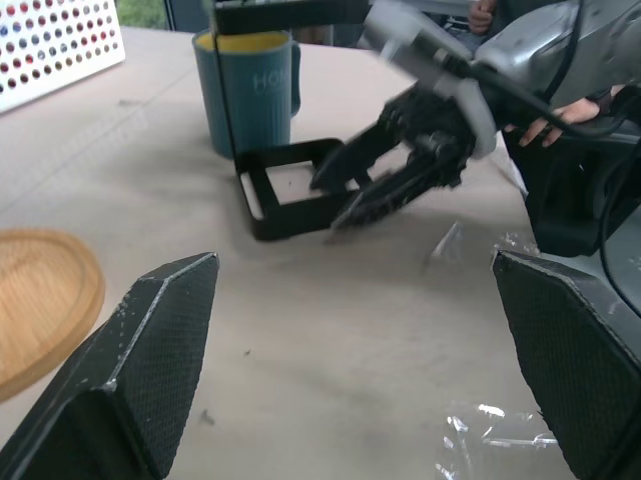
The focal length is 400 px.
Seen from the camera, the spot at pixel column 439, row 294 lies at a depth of 0.237 m.
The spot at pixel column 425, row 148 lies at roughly 0.241 m from the camera.
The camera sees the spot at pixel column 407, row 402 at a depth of 0.186 m.
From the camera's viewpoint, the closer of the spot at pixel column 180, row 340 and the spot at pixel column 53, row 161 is the spot at pixel column 180, row 340.
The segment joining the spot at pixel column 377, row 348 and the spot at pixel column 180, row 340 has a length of 0.148 m.
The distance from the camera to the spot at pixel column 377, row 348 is 0.208 m.
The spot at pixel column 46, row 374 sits 0.194 m from the camera.
